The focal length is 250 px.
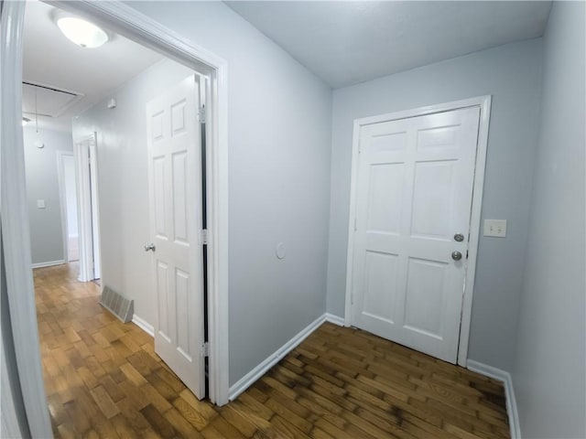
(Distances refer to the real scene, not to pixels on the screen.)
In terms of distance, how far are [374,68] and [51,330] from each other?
12.4 feet

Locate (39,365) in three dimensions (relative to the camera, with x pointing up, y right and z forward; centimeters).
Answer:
(-49, -84, 82)

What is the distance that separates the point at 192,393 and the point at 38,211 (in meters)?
4.71

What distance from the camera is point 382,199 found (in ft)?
7.36

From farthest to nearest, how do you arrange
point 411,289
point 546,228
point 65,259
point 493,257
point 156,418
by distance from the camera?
point 65,259, point 411,289, point 493,257, point 156,418, point 546,228

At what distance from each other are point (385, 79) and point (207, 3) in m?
1.52

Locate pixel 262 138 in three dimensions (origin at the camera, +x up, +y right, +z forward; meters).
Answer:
(0.55, -0.21, 1.69)

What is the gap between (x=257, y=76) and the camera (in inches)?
63.9

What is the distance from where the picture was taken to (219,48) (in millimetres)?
1379

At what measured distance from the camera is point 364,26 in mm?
1523

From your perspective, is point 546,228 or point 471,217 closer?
point 546,228

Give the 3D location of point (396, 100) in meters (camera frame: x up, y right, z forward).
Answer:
(1.02, 0.89, 2.11)

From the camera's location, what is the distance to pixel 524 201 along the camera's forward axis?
1670 millimetres

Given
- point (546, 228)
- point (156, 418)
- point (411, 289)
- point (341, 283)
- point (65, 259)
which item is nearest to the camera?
point (546, 228)

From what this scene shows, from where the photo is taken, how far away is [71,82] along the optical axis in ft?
7.73

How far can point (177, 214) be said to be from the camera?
168 cm

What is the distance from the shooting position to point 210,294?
1520 mm

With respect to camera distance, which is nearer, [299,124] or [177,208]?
[177,208]

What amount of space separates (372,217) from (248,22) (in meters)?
1.76

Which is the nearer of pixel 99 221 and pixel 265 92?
pixel 265 92

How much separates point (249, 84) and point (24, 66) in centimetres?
209

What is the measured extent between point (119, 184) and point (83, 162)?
4.79ft

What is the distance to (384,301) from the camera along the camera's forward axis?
2.31 meters
